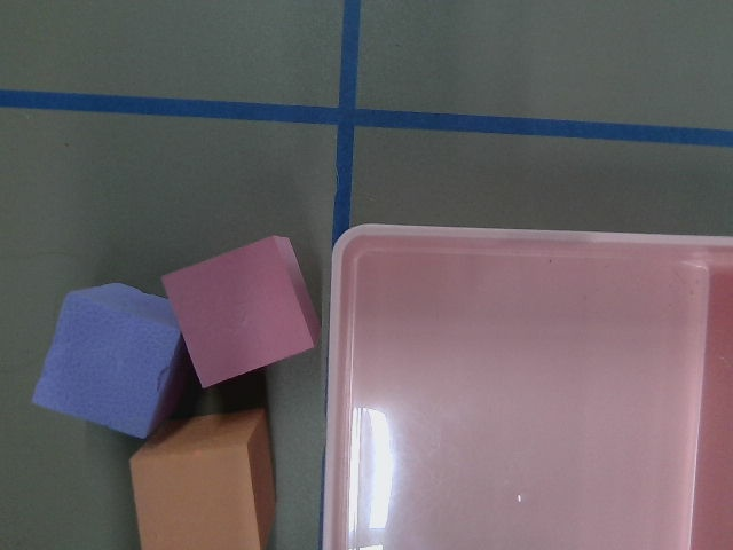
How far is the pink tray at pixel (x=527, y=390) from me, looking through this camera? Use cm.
32.3 cm.

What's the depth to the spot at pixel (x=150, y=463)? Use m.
0.256 m.

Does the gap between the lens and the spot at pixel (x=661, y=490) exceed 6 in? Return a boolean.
True

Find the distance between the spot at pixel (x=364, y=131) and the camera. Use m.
0.314 m.

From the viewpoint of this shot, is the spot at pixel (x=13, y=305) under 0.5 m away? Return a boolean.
True

